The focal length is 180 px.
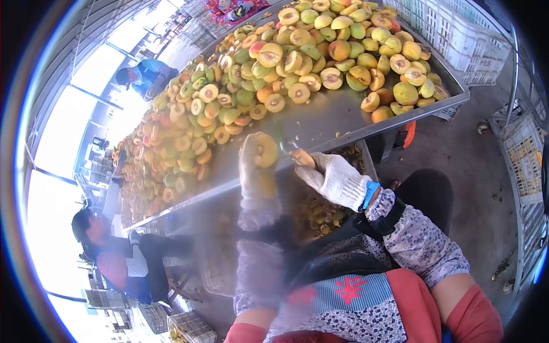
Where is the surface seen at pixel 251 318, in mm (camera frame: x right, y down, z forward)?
(-64, 246, 222)

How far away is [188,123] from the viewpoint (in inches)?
20.93

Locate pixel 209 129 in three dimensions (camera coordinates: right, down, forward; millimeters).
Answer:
(-270, -154, 541)

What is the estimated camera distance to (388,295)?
0.543ft

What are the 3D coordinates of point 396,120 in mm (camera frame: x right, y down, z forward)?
(228, -117, 310)

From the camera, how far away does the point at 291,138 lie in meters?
0.461

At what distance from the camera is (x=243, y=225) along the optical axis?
0.306m

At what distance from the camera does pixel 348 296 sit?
0.636 feet

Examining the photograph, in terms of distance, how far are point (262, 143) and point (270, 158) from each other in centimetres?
3.2

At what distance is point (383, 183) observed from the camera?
65.5cm

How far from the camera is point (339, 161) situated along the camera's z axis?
0.280 metres

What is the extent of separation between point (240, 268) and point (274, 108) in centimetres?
41.9

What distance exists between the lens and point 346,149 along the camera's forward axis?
0.654m

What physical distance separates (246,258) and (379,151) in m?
0.574

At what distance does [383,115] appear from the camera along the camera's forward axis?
13.68 inches
